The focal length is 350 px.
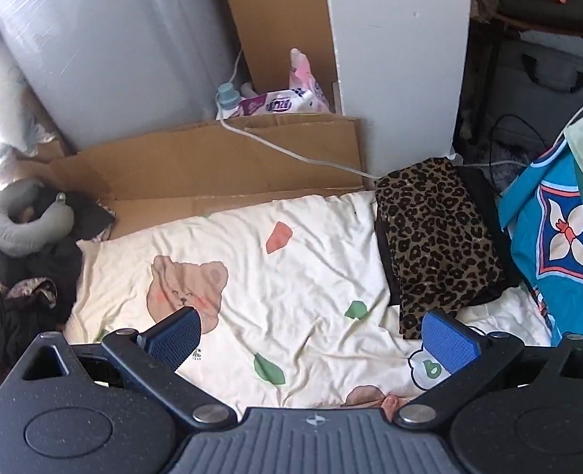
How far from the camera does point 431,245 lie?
61.6 cm

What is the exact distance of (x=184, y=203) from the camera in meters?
0.922

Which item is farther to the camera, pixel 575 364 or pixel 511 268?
pixel 511 268

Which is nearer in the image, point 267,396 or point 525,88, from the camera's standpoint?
point 267,396

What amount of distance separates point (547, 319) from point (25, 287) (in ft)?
3.837

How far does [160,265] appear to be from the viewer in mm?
802

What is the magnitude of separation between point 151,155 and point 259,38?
0.414m

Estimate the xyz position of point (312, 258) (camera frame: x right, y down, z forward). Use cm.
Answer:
(4.3, 4.5, 73.4)

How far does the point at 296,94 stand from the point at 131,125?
1.362 feet

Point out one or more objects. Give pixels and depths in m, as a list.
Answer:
- folded leopard-print garment (439,234): 0.625 m

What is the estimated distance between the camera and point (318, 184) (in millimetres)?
805

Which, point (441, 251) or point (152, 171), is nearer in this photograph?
point (441, 251)

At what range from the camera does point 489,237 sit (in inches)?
24.11

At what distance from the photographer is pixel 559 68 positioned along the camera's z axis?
0.602m

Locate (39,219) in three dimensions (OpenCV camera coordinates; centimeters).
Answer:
(-69.9, -4.4, 79.6)

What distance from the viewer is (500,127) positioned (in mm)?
787

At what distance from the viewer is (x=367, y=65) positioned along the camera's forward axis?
0.566m

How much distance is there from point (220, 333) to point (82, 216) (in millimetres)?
574
